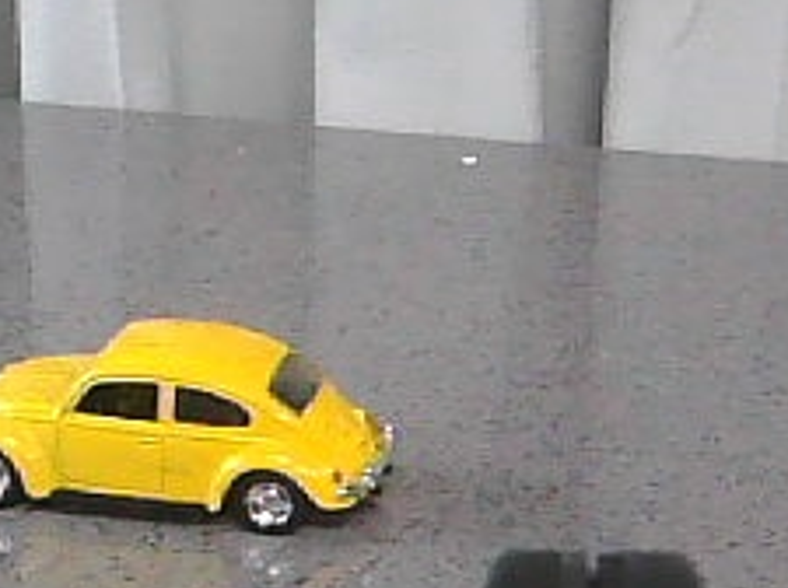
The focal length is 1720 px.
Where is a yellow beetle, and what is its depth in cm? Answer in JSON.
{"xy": [194, 414], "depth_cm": 41.1}
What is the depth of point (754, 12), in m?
0.736
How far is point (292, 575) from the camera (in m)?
0.399
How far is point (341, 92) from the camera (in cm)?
78.3
